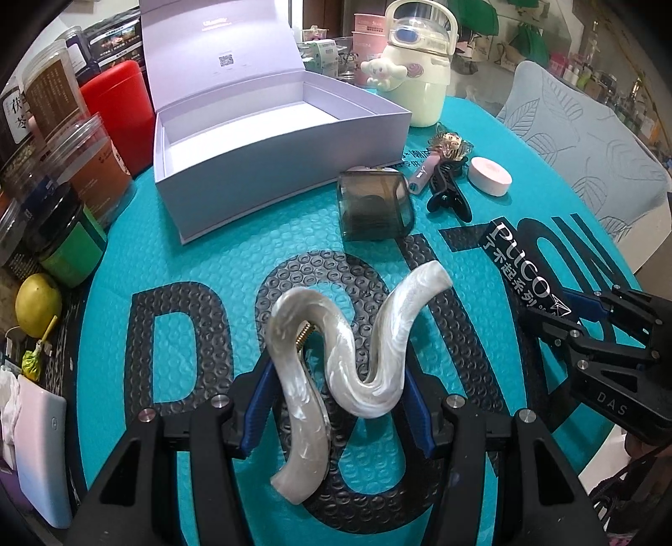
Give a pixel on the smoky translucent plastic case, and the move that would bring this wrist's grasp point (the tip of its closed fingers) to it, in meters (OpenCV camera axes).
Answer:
[375,206], offset (0.025, -0.081, 0.018)

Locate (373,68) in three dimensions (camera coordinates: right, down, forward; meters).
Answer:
(0.048, -0.270, 0.237)

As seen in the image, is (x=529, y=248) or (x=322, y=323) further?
(x=529, y=248)

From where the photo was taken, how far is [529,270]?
0.463ft

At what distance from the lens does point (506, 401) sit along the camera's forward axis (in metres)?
0.117

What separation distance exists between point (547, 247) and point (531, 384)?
148 millimetres

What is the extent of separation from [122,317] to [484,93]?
247.3cm

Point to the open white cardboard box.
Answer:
(269,168)

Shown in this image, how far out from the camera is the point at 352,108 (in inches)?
9.90

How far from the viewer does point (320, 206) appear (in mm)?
193

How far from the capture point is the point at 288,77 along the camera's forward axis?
0.918 feet

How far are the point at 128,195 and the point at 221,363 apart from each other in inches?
8.83

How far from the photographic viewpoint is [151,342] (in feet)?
0.421

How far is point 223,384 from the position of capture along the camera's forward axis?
0.393ft

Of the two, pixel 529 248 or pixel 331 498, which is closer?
pixel 331 498

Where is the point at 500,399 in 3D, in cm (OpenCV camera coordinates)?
(9.8, 6.8, 11.8)

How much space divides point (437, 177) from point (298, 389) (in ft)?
0.654

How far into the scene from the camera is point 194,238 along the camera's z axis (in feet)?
0.564

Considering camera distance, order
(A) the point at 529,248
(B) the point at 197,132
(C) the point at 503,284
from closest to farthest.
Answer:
(C) the point at 503,284 < (A) the point at 529,248 < (B) the point at 197,132
